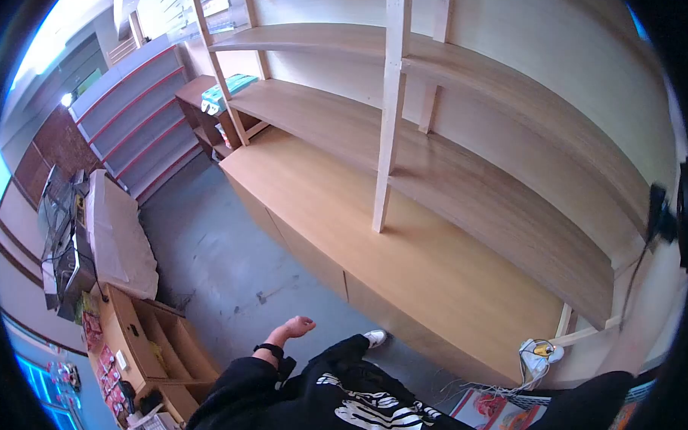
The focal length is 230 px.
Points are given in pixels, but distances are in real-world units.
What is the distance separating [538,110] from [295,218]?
945mm

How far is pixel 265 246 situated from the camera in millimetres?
1954

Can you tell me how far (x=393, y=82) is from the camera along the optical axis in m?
0.41

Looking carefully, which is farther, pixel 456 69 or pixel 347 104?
pixel 347 104

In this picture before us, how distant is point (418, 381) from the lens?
1278 mm

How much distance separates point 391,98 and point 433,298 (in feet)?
2.23

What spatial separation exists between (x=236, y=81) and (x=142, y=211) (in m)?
2.34

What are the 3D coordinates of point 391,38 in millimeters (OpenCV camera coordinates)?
(90, -329, 335)

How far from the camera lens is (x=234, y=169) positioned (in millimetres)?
1242

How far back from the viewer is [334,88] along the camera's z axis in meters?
0.93

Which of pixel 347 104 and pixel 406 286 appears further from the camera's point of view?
pixel 347 104

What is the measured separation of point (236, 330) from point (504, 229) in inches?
68.77

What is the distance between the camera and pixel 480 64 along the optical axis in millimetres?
366

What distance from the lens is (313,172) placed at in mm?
1135

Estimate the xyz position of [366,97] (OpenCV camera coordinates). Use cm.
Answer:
(9.2, -48.2, 86.1)

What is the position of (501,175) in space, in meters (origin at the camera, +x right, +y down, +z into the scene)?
(0.531, -0.132, 0.644)

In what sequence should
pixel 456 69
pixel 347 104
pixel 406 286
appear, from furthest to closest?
pixel 347 104
pixel 406 286
pixel 456 69

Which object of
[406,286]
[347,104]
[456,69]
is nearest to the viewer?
[456,69]

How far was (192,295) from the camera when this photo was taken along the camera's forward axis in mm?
1567

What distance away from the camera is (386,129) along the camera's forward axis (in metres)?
0.52

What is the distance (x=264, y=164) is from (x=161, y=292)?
141.4cm

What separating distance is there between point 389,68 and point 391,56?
28 mm
